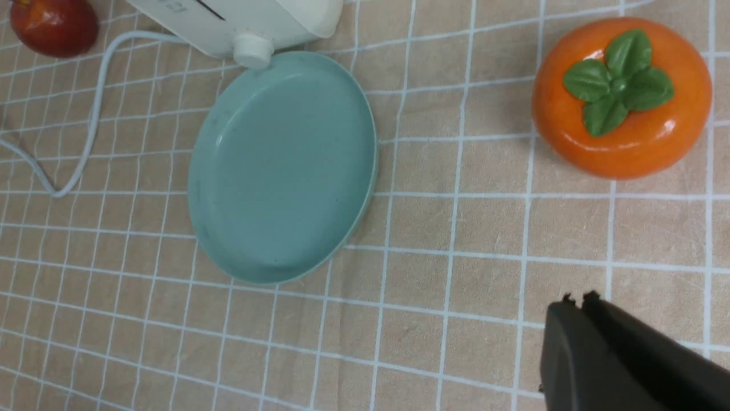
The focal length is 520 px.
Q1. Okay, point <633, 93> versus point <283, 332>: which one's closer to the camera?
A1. That's point <633, 93>.

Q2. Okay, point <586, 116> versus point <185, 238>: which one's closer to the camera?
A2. That's point <586, 116>.

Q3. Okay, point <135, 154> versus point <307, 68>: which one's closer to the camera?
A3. That's point <307, 68>.

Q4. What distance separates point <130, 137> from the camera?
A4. The camera is 54.7 cm from point <130, 137>.

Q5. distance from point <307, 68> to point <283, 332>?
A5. 21.6 cm

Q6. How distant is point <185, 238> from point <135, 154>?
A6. approx 12.3 cm

